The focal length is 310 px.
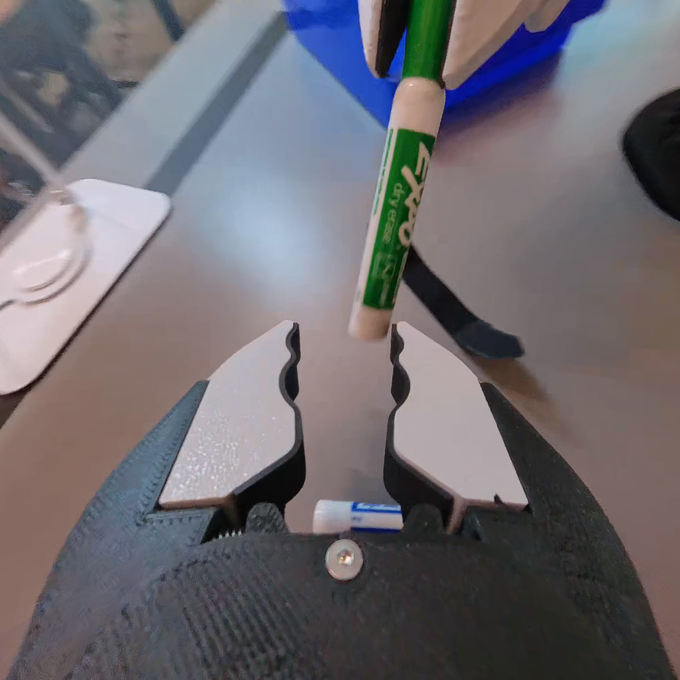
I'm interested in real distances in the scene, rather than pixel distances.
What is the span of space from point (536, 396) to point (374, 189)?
0.206m

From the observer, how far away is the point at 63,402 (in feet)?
0.803

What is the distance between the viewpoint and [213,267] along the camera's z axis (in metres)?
0.273

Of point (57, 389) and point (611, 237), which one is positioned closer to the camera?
point (611, 237)

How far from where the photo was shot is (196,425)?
0.079 metres

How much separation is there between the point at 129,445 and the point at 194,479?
195mm

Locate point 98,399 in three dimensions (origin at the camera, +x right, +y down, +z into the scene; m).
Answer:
(-0.183, 0.046, 0.239)

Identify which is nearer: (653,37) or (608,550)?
(608,550)

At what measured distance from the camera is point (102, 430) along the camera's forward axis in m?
0.227

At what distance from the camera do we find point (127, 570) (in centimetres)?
5.1

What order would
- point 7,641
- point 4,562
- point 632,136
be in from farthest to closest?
1. point 632,136
2. point 4,562
3. point 7,641

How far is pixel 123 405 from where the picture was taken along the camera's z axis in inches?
9.14

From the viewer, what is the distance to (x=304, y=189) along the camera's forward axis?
291 mm

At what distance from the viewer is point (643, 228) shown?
20.4cm

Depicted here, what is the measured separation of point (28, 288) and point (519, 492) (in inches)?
16.00

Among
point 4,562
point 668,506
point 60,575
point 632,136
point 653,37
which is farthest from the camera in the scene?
point 653,37

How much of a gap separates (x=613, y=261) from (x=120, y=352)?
0.363 m

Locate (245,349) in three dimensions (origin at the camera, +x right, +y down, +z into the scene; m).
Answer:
(-0.032, 0.003, 0.107)

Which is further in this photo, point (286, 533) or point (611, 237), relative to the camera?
point (611, 237)

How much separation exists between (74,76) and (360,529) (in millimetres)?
2720

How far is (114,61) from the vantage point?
8.025 feet

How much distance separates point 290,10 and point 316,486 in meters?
0.512

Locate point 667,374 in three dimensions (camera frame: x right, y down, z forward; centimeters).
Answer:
(17.8, 1.9, 16.6)
